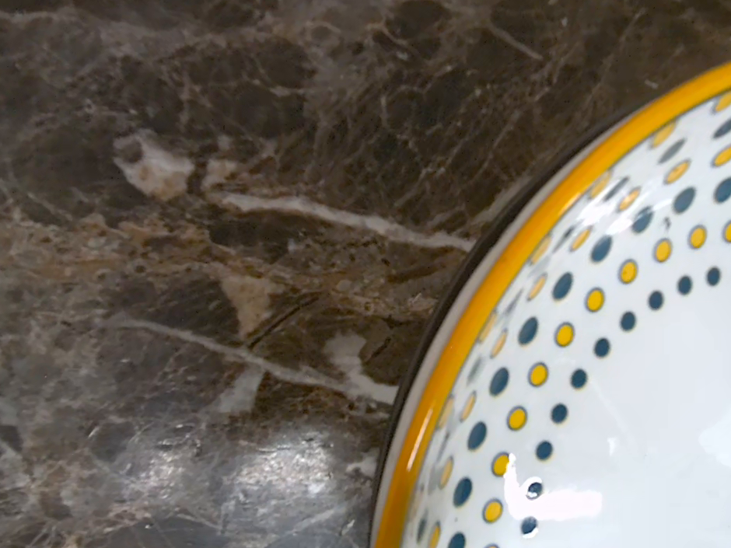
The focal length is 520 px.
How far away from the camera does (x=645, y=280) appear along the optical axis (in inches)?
4.82

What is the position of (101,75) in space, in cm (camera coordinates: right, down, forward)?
(-5.9, -4.2, 12.7)

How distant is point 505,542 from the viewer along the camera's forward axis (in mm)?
122

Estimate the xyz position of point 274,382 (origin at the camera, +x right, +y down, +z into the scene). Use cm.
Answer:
(-2.4, 2.7, 14.1)

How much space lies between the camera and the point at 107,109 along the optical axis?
128mm

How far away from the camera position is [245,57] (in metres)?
0.131

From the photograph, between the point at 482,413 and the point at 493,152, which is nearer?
the point at 482,413

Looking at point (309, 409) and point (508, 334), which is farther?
point (309, 409)

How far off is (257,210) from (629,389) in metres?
0.104

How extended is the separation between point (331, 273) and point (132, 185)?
51 millimetres

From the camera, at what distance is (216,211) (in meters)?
0.134

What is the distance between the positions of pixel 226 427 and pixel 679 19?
16.5cm

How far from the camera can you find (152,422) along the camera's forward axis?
0.138 m

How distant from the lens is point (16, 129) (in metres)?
0.126

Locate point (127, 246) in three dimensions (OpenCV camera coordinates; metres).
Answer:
(-0.056, -0.006, 0.132)

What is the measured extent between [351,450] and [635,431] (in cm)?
7.7

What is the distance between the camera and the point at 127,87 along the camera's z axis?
0.128 m

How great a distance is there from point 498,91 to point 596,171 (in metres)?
0.063

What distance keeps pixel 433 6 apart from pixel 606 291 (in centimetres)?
8.0

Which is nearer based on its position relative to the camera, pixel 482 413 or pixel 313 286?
pixel 482 413

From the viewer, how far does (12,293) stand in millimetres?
130
